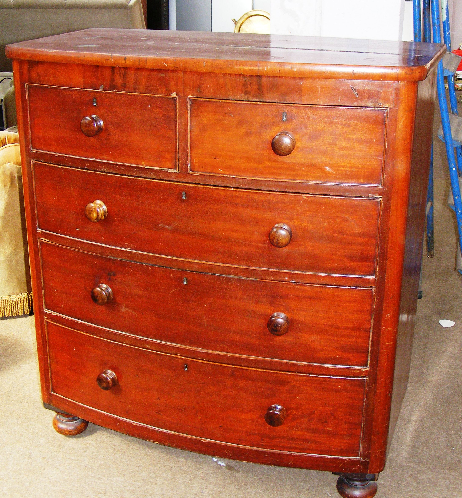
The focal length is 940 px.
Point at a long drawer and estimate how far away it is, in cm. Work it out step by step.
Location: (212, 222)
Edges: (36, 199), (377, 242)
Size in pixels = √((377 - 36)² + (242 - 199)²) = 344 px
Real size ≈ 87.7 cm
Depth = focal length · real size / size in pixels = 940 · 87.7 / 344 = 239.6 cm
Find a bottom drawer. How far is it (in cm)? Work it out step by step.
Location: (208, 397)
Edges: (49, 362), (360, 426)
Size in pixels = √((360 - 49)² + (426 - 362)²) = 318 px
Real size ≈ 87.3 cm
Depth = focal length · real size / size in pixels = 940 · 87.3 / 318 = 258.1 cm
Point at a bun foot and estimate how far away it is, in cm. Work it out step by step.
Location: (68, 424)
Edges: (52, 422), (86, 426)
Size in pixels = √((86 - 52)² + (426 - 422)²) = 34 px
Real size ≈ 10.6 cm
Depth = focal length · real size / size in pixels = 940 · 10.6 / 34 = 293.1 cm
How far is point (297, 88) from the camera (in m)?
2.230
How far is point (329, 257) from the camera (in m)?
2.351
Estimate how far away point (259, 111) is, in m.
2.268
